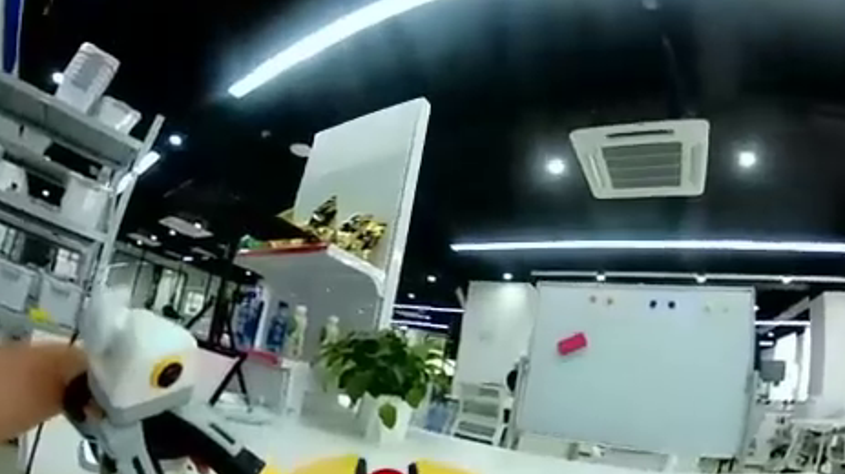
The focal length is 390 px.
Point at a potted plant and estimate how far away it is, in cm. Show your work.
Pixel: (382, 374)
Edge pixels: (356, 334), (410, 414)
Apparent span = √((410 - 356)² + (414 - 334)²) = 97 px
Actual span ≈ 26.2 cm
Distance = focal length · actual span / apparent span = 390 · 26.2 / 97 = 105.3 cm
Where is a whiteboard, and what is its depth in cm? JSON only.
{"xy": [657, 383], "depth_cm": 106.2}
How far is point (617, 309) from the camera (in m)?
1.223
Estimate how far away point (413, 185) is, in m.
1.514
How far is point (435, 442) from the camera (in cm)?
108.2
